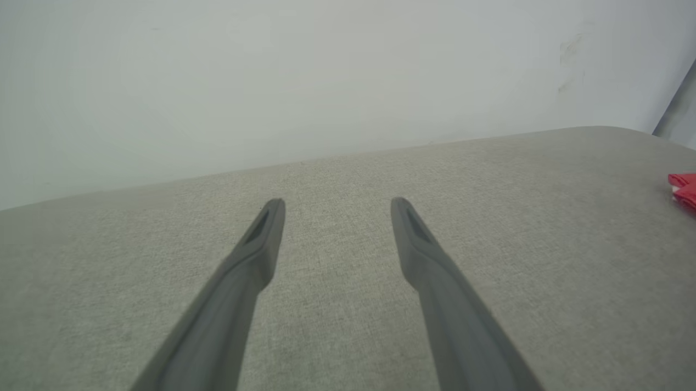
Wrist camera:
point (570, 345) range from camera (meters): 0.146
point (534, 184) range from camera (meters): 0.281
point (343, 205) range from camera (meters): 0.257
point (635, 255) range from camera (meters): 0.197
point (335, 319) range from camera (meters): 0.162
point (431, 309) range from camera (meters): 0.069
